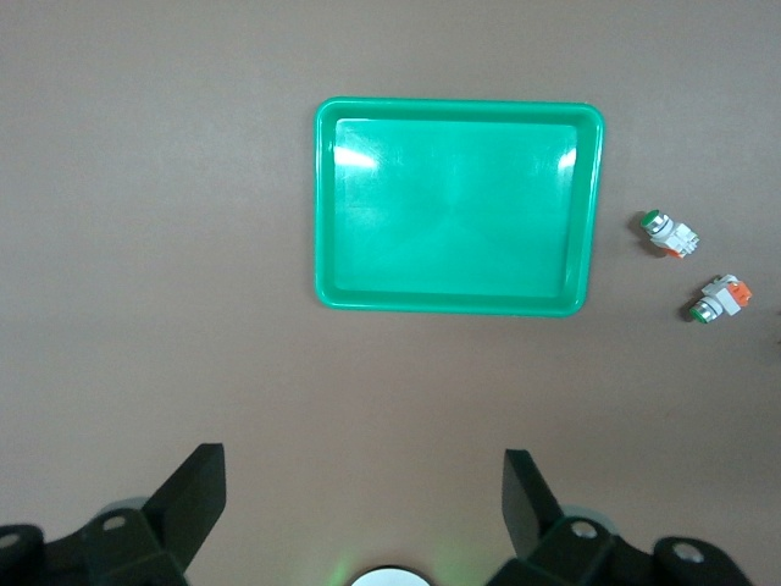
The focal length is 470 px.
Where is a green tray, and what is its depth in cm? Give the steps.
Pixel: (458, 205)
Edges: (314, 203), (595, 211)
Size in pixels = sqrt((595 - 314)**2 + (211 - 203)**2) = 281 px
Actual size ~ 33.4 cm
Distance from the camera = focal length * actual size / size in pixels = 470 * 33.4 / 281 = 55.9 cm
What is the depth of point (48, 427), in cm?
67.0
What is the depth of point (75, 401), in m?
0.659
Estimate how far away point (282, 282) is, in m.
0.614
